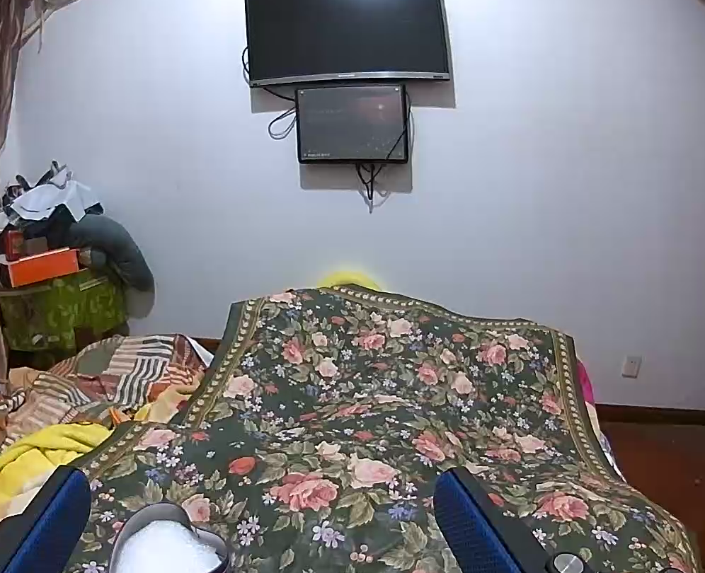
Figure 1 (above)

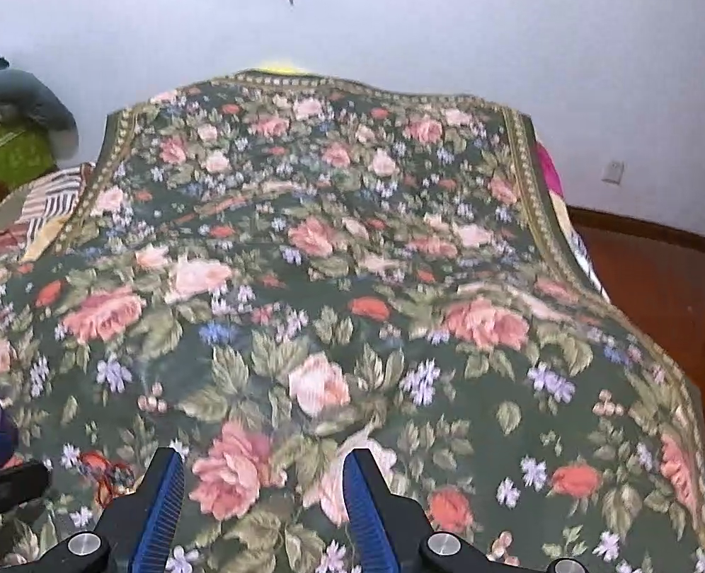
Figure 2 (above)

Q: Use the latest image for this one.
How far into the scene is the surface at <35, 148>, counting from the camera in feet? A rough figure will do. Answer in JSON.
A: {"estimate_ft": 4}
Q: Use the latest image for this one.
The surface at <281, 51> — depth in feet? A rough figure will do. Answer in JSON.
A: {"estimate_ft": 4}
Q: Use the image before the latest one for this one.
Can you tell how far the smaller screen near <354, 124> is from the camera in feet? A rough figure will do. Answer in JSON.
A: {"estimate_ft": 5}
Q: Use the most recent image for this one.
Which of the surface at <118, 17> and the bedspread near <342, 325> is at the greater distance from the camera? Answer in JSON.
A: {"estimate": "surface at <118, 17>"}
